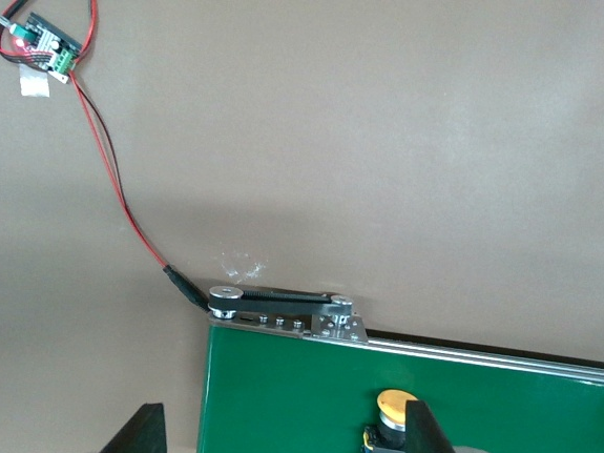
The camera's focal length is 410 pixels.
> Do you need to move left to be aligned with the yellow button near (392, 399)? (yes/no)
no
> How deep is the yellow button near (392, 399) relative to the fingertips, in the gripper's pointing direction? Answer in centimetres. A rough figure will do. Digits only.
17
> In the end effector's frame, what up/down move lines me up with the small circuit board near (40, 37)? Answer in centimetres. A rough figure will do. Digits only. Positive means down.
-23
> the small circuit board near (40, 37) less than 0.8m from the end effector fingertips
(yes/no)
yes
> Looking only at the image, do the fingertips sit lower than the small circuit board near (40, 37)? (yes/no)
yes
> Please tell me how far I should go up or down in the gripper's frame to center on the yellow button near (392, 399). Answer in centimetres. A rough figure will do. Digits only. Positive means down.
7
